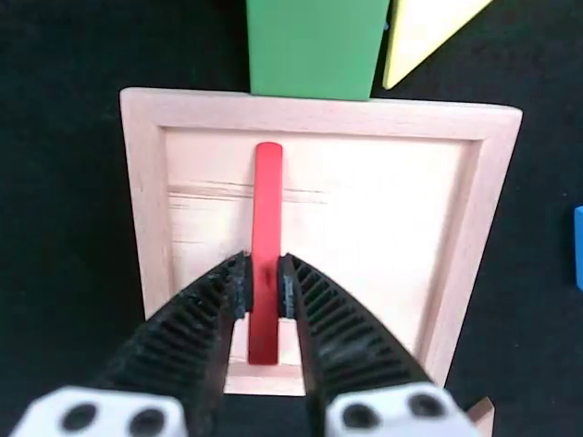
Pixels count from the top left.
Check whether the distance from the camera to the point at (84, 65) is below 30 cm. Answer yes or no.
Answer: yes
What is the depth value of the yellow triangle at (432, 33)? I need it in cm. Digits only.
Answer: 12.6
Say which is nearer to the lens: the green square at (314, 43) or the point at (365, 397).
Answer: point at (365, 397)
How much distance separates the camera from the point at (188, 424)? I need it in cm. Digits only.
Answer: 7.5
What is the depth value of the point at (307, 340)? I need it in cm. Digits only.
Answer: 9.7
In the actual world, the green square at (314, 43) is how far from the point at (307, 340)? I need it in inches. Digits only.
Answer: 3.2
